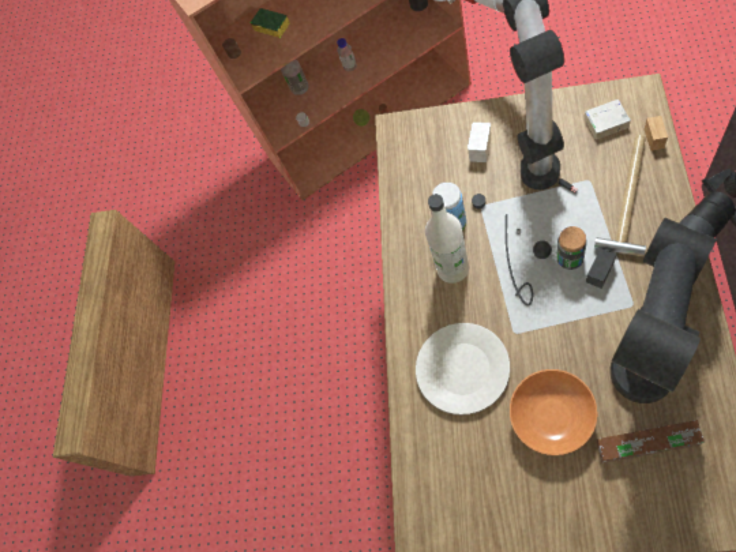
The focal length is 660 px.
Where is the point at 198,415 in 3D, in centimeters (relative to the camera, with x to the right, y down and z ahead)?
(-54.0, 44.9, 217.6)

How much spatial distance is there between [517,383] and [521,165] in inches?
20.76

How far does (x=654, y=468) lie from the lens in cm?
123.0

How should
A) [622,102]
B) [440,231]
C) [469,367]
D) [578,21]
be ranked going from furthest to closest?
[578,21]
[622,102]
[469,367]
[440,231]

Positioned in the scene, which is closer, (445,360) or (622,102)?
(445,360)

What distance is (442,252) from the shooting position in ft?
4.469

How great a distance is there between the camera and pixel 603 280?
4.505 ft

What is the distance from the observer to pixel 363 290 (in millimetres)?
2227

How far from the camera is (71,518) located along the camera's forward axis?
6.983 feet

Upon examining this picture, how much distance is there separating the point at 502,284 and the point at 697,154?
45.45 inches

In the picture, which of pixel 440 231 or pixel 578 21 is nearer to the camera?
pixel 440 231

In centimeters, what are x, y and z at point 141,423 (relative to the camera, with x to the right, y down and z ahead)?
(-68.8, 45.2, 208.7)

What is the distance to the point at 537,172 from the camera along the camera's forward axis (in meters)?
1.514

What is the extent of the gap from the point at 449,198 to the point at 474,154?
8.49 inches

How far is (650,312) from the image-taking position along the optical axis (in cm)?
107.3

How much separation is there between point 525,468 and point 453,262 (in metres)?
0.453

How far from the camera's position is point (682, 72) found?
7.547ft
